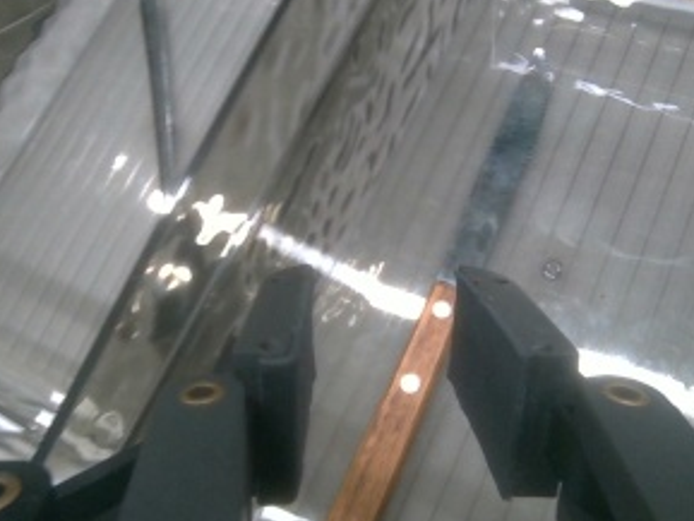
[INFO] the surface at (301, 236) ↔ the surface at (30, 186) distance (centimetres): 16.0
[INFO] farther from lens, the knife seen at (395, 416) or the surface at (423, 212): surface at (423, 212)
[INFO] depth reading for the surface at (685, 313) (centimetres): 17.8
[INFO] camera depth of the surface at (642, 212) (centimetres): 19.2
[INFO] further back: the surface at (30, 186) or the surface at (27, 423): surface at (30, 186)
